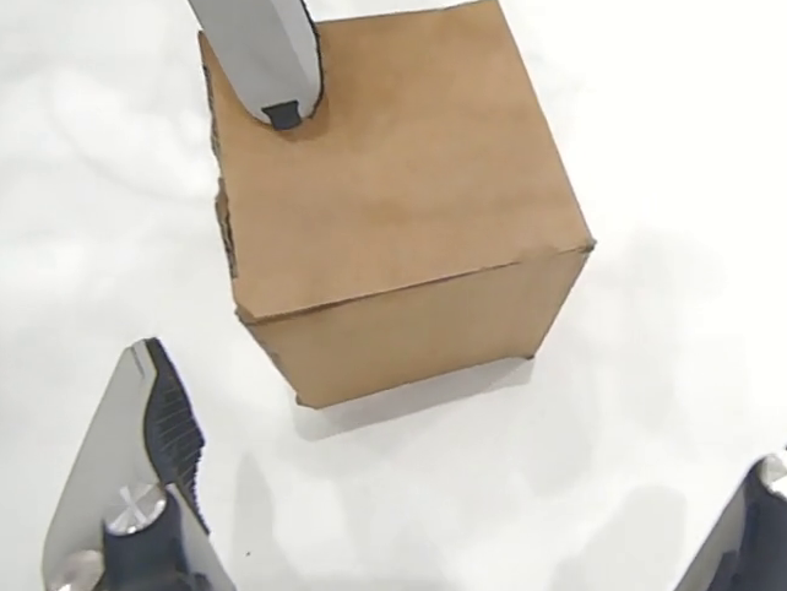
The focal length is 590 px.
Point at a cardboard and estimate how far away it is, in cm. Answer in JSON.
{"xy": [412, 234], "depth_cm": 13.5}
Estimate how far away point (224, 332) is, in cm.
20.9
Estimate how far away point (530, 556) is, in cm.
18.6
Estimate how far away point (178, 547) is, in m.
0.076
